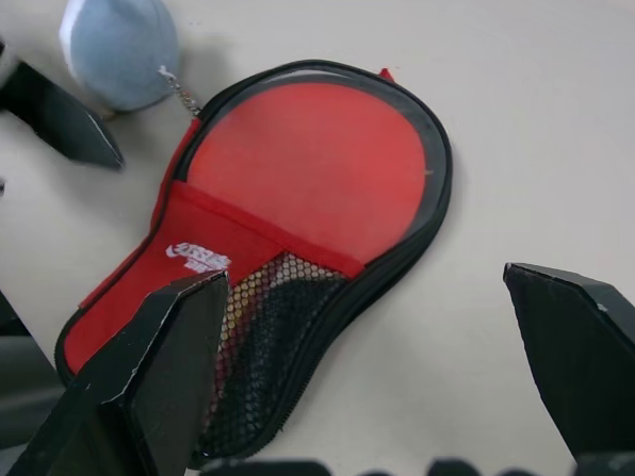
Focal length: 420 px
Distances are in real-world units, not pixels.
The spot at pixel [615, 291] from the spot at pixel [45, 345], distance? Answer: roughly 24.8 centimetres
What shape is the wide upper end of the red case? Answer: It is rounded, almost like a circle.
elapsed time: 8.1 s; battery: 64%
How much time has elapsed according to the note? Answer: 8.1 s
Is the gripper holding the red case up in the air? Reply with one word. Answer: No
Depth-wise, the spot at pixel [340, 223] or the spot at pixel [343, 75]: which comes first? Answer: the spot at pixel [340, 223]
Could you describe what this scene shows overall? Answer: A red and black zippered case shaped like a paddle lies on a pale surface, with a mesh pocket on its lower part. A light blue rounded object and a dark object sit near the upper left. Dark gripper fingers reach in from the left and right sides.
